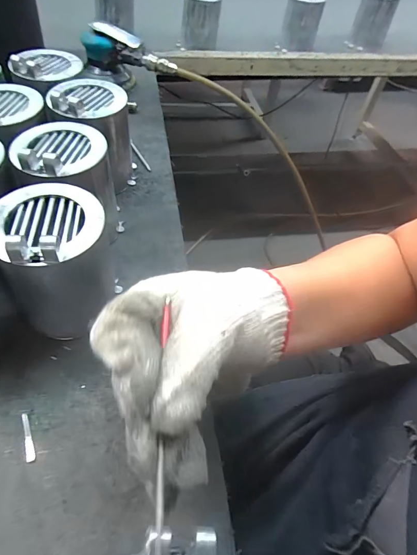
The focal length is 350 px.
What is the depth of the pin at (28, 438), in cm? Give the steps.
Edges: (26, 413), (31, 463)
Real size ≈ 3.9 cm
Size in the image = √((31 - 26)² + (463 - 413)²) = 50 px
Depth = focal length × real size / size in the image = 350 × 3.9 / 50 = 27.3 cm
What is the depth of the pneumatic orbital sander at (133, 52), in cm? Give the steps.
Edges: (81, 37), (177, 67)
Real size ≈ 17.3 cm
Size in the image = √((177 - 81)² + (67 - 37)²) = 101 px
Depth = focal length × real size / size in the image = 350 × 17.3 / 101 = 60.0 cm
